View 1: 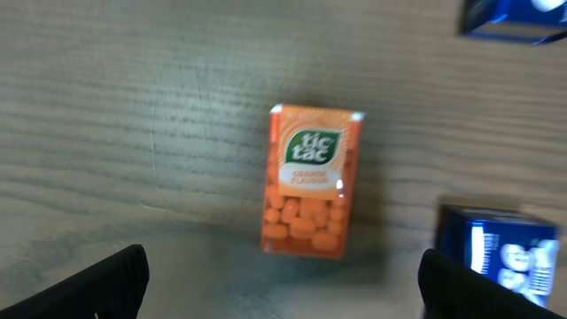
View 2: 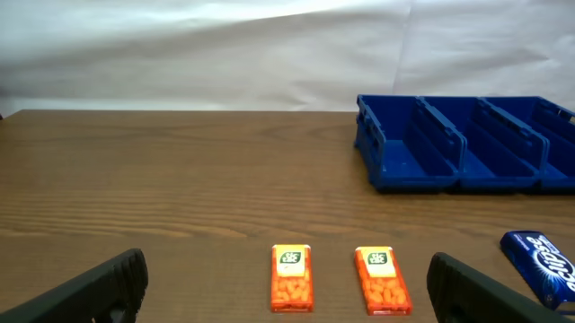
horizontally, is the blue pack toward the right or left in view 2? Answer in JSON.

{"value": "right"}

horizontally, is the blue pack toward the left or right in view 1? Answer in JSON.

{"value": "right"}

